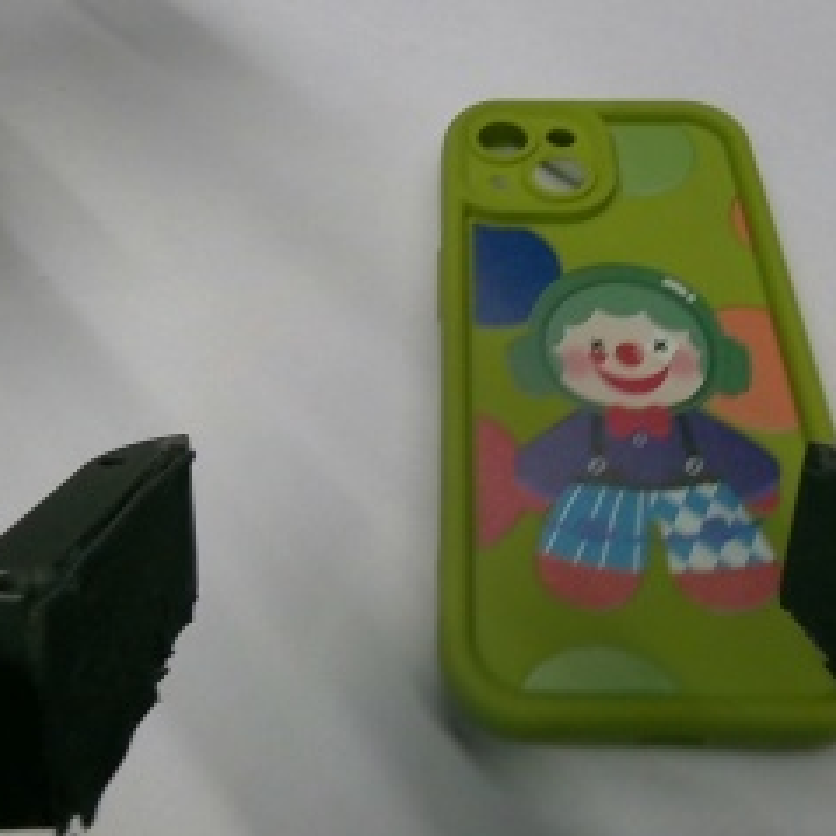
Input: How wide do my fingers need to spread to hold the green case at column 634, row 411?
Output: 7 cm
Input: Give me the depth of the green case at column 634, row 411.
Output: 15 cm
